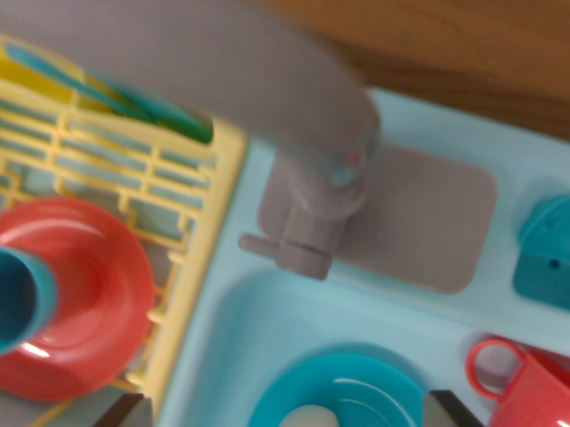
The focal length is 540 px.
what is distance of the detergent at (x=545, y=253) to the camera
Answer: 8.8 inches
Please report the distance between the lens and the sink at (x=223, y=338).
Answer: 9.7 inches
Which of these is closer to the viewer: the surface at (x=141, y=410) or the surface at (x=452, y=12)?
Answer: the surface at (x=141, y=410)
